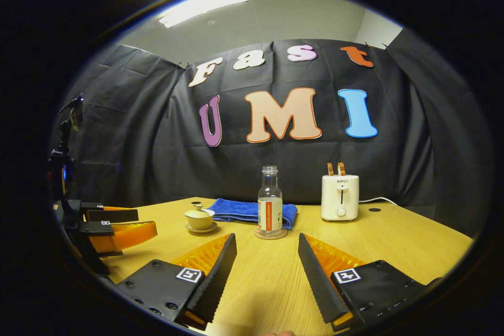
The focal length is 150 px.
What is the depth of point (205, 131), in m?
0.797
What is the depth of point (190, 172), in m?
0.834
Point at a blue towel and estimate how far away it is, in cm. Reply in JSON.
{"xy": [232, 210], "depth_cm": 50.6}
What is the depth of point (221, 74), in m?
0.785
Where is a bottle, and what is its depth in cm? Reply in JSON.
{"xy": [269, 192], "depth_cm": 34.9}
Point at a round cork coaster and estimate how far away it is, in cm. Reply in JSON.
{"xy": [282, 234], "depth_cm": 36.4}
